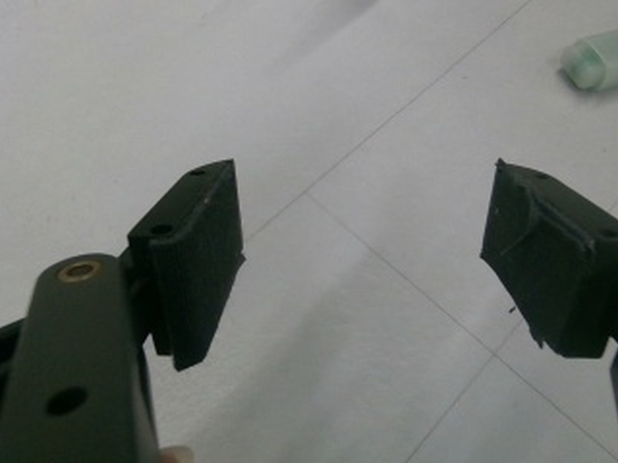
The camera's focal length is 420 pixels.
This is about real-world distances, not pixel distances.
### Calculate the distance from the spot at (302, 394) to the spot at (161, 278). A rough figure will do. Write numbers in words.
Three inches

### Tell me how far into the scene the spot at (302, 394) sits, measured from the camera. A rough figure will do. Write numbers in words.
Five inches

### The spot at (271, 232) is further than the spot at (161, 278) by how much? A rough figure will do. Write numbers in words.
Three inches

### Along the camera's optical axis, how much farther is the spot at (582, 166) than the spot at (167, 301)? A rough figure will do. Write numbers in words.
Three inches

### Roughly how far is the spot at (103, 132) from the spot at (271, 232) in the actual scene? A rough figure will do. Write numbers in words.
Four inches

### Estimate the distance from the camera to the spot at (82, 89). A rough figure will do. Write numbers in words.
Eight inches

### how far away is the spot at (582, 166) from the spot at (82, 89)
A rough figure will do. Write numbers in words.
Nine inches

